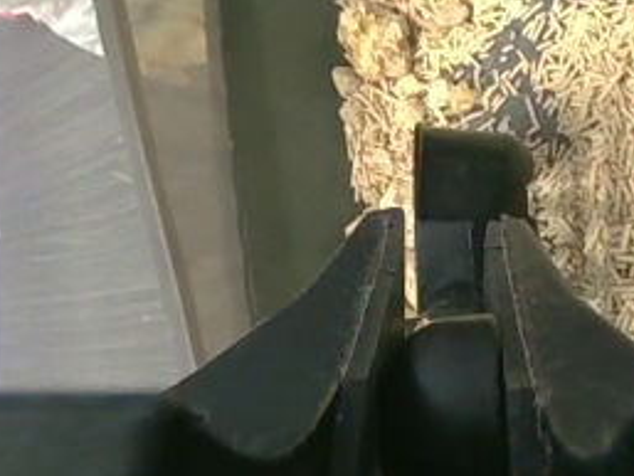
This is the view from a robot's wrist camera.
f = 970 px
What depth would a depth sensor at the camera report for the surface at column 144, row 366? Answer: From the lens, the surface at column 144, row 366 is about 535 millimeters away.
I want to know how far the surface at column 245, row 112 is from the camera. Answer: The range from the camera to the surface at column 245, row 112 is 322 millimeters.
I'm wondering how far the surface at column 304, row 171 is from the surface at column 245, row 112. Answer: Measured in 3D, the distance from the surface at column 245, row 112 to the surface at column 304, row 171 is 28 millimeters.
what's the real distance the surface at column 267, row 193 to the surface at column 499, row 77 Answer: The distance from the surface at column 267, row 193 to the surface at column 499, row 77 is 89 millimeters.
